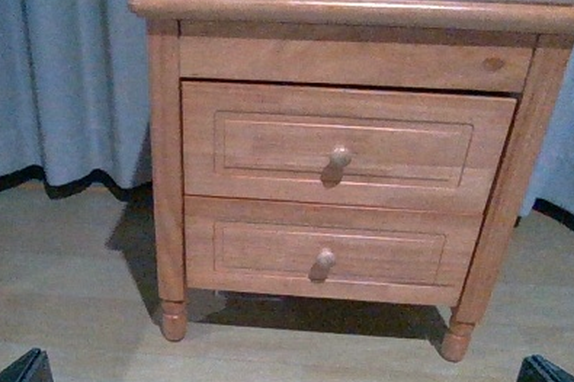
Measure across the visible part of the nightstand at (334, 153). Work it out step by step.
Actual size ≈ 42.5 cm
Opposite edges: (151, 139), (531, 169)
Size in the image = √((531 - 151)² + (169 - 139)²) = 381 px
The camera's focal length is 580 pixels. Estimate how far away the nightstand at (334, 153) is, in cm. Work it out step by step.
Distance from the camera = focal length × actual size / size in the image = 580 × 42.5 / 381 = 64.7 cm
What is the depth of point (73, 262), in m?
1.03
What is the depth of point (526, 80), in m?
0.59
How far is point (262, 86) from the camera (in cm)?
62.8
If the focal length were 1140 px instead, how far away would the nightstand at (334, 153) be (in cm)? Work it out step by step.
Distance from the camera = focal length × actual size / size in the image = 1140 × 42.5 / 381 = 127.2 cm
